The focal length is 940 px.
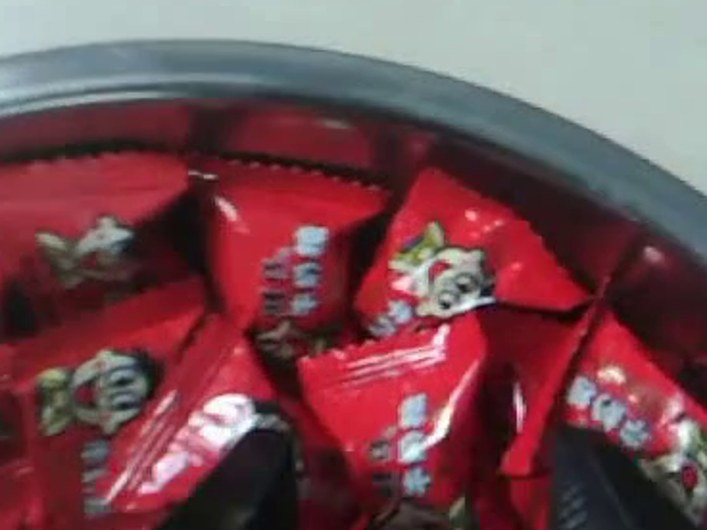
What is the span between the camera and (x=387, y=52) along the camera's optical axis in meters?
0.17

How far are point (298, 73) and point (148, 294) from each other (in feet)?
0.13

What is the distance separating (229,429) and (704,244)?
0.07 meters

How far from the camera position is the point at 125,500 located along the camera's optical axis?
13.3 centimetres

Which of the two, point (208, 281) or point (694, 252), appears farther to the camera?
point (208, 281)

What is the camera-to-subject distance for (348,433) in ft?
0.43

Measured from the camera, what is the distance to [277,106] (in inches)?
5.02

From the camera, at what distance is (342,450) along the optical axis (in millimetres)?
132

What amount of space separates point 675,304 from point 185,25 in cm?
9.4

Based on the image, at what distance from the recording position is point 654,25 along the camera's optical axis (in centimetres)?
16.5

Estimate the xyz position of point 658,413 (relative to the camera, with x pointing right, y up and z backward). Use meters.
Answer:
(0.040, -0.020, -0.123)

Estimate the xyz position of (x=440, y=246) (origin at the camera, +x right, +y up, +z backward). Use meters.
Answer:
(0.012, 0.003, -0.132)

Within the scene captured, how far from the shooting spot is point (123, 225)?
13.0 cm

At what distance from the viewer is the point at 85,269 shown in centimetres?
13.3

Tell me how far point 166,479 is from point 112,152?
0.04 m

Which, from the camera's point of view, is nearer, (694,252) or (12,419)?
(694,252)

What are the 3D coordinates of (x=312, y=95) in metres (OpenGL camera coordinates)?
(-0.005, 0.022, -0.125)

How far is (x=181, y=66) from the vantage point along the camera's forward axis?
0.12 meters

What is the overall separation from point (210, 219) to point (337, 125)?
0.02 metres

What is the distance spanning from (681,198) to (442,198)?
1.26 inches
